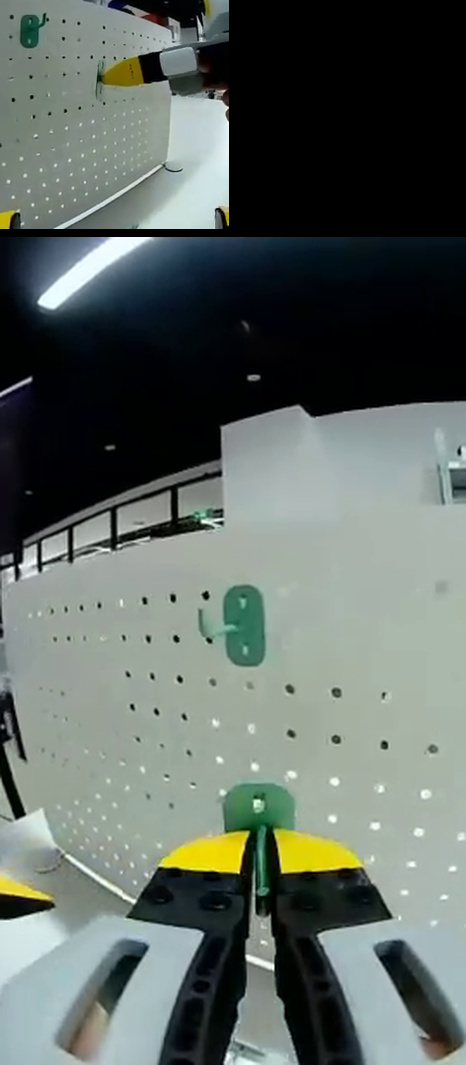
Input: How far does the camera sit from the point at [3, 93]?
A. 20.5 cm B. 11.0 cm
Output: A
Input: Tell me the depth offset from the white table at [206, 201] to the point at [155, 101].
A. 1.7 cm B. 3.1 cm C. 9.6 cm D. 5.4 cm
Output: C
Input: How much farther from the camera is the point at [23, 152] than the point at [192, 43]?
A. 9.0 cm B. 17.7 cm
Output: A
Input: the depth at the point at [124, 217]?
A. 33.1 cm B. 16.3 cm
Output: A
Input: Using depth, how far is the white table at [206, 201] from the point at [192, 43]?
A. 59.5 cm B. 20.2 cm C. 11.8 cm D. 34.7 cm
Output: D
